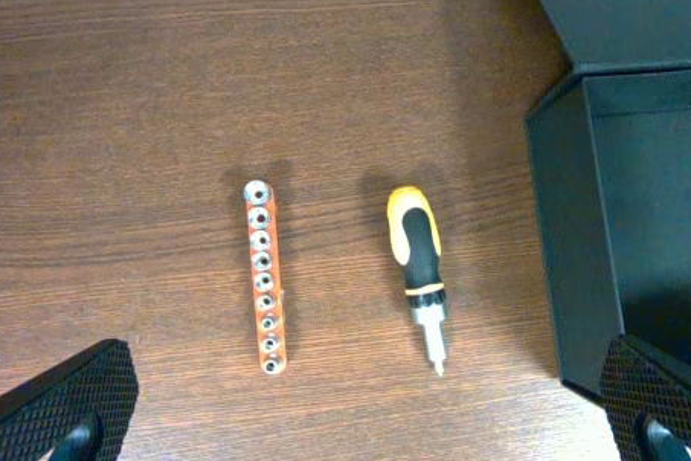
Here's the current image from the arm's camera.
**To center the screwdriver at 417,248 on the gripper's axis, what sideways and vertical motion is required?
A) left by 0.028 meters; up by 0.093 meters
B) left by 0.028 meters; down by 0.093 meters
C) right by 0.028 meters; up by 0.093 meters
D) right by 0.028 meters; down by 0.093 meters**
D

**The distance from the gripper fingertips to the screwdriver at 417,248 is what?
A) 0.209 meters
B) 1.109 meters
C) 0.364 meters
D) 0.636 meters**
A

